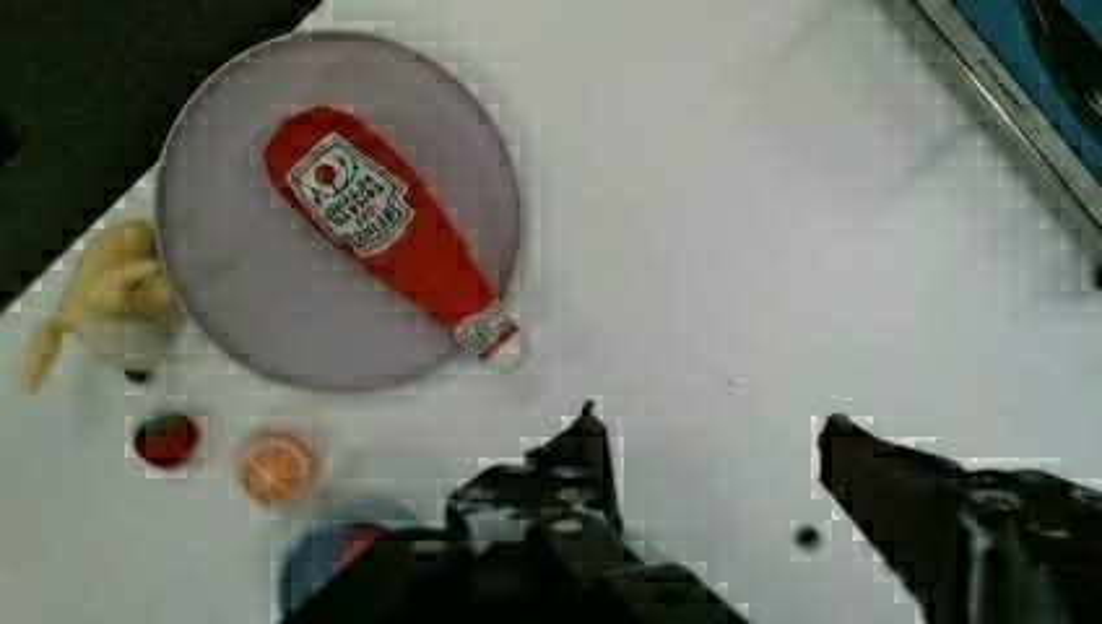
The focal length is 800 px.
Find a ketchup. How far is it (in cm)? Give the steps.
Position in the image: (341, 175)
Edges: (371, 271), (438, 205)
Span in the image = √((438 - 371)² + (271 - 205)²) = 94 px
True span ≈ 6.1 cm
Distance = focal length × true span / span in the image = 800 × 6.1 / 94 = 51.9 cm
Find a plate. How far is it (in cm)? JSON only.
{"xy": [292, 308], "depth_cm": 56.3}
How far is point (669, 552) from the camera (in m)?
0.562
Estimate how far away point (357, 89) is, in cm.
54.6
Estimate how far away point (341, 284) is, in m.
0.566
